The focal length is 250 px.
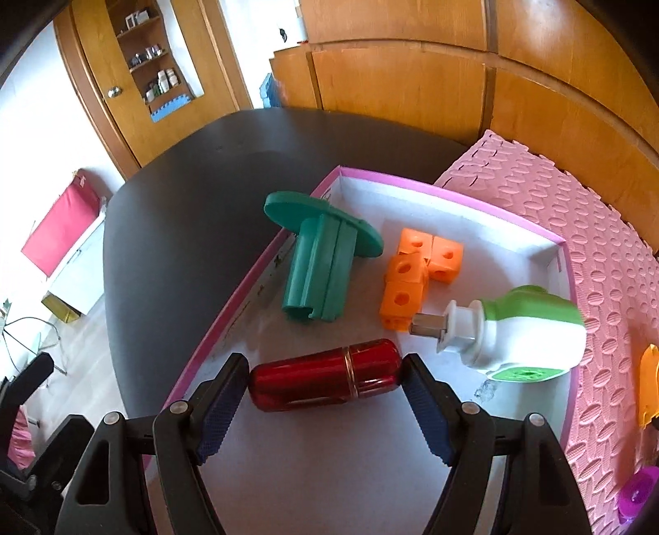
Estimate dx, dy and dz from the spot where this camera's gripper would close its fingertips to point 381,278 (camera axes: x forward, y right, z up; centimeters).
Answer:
(2.7, 3.4, 4.2)

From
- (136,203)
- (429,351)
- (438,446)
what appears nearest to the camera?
(438,446)

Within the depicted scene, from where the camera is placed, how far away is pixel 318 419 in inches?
4.64

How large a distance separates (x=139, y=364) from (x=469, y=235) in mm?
307

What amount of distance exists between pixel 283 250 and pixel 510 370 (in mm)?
141

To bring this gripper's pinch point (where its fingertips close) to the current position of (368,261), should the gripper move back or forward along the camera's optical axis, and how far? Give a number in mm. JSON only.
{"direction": "forward", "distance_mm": 35}

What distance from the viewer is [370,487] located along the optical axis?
9.5cm

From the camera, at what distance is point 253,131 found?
18.39 inches

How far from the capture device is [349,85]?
399 mm

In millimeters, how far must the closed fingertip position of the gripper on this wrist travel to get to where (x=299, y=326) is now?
28

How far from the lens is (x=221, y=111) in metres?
1.345

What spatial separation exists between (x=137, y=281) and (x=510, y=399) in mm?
378

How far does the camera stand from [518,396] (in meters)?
0.103

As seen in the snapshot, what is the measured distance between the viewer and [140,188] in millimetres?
459

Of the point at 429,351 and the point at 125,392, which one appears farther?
the point at 125,392

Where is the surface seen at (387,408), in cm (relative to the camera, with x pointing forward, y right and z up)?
(11.6, 3.2, -6.1)

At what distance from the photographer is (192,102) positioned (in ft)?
3.782

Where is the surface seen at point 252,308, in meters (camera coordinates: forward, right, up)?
(0.144, -0.042, -0.012)

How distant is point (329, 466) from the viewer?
0.104 meters

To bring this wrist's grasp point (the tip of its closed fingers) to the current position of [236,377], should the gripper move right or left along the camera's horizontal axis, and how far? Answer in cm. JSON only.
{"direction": "left", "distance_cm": 3.8}

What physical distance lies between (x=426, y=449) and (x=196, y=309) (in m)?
0.205

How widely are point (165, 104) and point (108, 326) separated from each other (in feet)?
7.916

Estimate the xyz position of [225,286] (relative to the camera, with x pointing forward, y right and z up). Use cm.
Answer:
(21.4, -8.7, 0.1)

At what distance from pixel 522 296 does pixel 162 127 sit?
181.3 centimetres

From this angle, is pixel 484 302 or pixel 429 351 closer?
pixel 484 302

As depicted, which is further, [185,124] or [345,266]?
[185,124]

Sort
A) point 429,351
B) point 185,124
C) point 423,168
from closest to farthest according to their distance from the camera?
point 429,351
point 423,168
point 185,124
